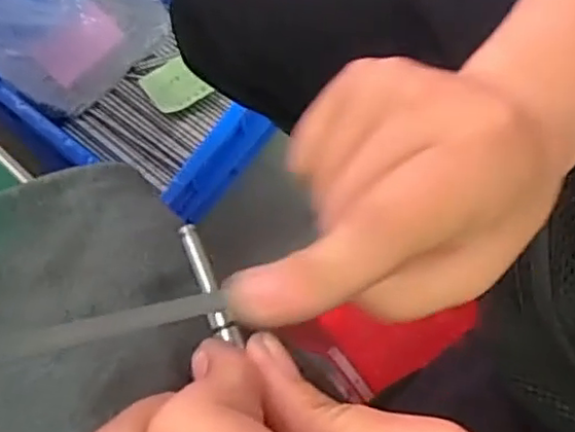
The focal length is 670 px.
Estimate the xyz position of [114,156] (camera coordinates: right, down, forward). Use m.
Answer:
(-0.198, -0.068, 0.767)

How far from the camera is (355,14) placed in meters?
0.468

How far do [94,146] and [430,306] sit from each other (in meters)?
0.628

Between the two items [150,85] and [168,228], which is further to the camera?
[150,85]

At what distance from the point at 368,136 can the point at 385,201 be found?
26 millimetres

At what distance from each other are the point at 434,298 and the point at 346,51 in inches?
12.55

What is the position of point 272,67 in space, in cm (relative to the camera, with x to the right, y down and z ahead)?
(-1.2, -11.4, 51.1)

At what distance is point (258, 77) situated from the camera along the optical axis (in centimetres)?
51.9

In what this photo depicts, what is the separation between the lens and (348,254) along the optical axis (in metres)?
0.170

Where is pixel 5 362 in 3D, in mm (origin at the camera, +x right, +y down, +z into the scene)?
(-70, 36, 167)

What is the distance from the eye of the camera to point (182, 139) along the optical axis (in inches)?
30.60

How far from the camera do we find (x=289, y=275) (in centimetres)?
16.7

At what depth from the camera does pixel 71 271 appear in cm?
16.9

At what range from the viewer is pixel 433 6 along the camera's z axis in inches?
17.68

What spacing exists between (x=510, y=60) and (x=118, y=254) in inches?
6.01

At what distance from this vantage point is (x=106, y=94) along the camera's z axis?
78.8 centimetres

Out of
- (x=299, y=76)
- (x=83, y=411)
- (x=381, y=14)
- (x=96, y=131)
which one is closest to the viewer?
(x=83, y=411)

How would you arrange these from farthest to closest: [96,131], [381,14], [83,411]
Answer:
[96,131] > [381,14] > [83,411]

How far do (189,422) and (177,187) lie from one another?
644mm

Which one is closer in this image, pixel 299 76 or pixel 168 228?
pixel 168 228

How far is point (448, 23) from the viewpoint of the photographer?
453mm

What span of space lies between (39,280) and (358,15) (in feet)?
1.168

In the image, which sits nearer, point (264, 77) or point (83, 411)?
point (83, 411)
